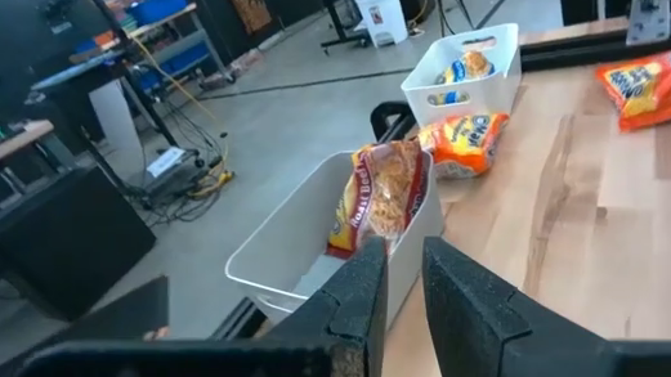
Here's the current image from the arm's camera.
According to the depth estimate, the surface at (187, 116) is 14.1 ft from the camera.
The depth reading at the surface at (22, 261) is 6.7 ft.
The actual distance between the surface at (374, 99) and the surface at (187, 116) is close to 7.0 ft.
